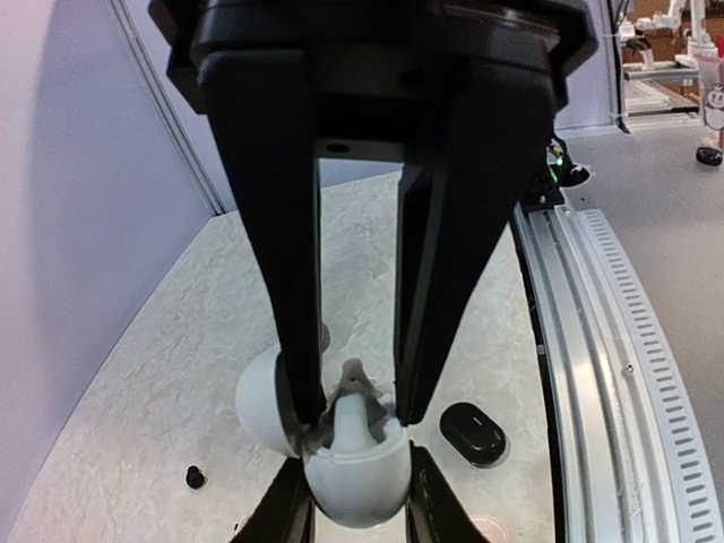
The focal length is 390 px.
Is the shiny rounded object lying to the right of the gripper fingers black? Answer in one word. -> Yes
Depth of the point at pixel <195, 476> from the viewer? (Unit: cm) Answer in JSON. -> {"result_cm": 34.4}
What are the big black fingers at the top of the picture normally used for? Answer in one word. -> Gripping
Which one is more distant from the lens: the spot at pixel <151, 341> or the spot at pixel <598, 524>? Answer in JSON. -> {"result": "spot at pixel <151, 341>"}
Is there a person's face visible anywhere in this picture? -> No, there isn't.
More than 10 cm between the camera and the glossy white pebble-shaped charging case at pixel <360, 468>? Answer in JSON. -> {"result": false}
